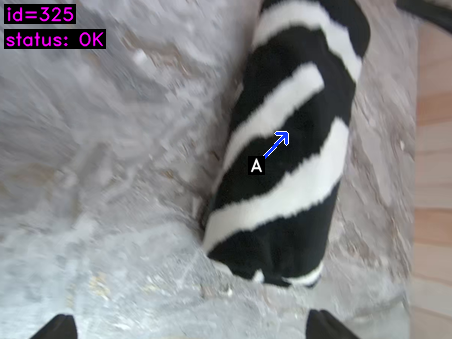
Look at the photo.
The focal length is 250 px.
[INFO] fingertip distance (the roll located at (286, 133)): 15.8 centimeters
